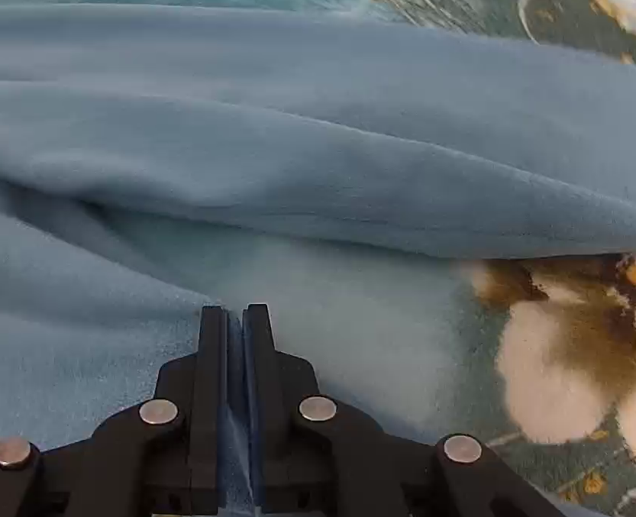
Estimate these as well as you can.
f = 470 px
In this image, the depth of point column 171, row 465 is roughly 74mm.
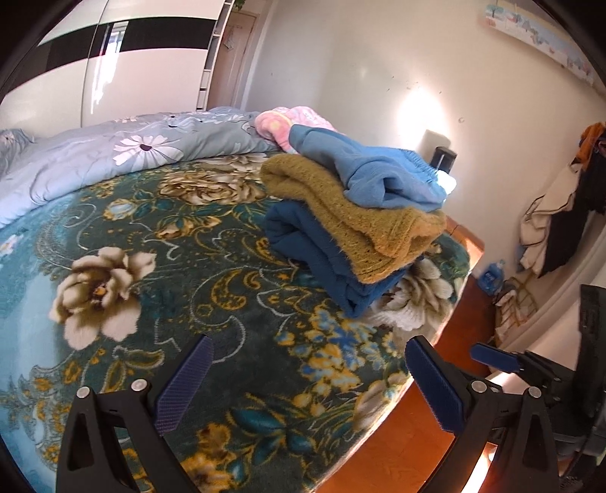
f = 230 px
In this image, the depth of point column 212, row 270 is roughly 270mm.
